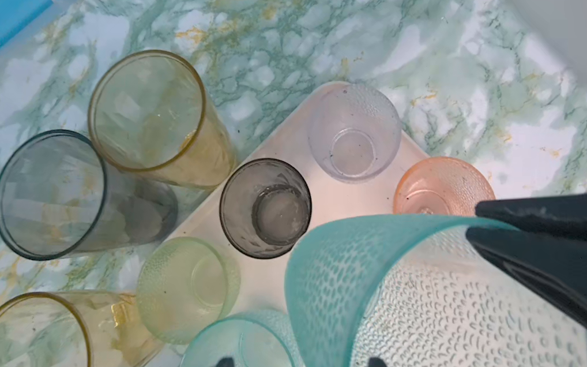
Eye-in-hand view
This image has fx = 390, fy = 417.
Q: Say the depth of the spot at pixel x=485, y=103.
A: 37.0 cm
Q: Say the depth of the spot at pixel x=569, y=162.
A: 35.3 cm
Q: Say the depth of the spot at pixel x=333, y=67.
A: 39.6 cm
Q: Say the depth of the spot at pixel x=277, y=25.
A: 41.2 cm
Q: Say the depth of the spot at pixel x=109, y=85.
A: 27.1 cm
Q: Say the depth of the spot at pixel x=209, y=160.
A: 30.3 cm
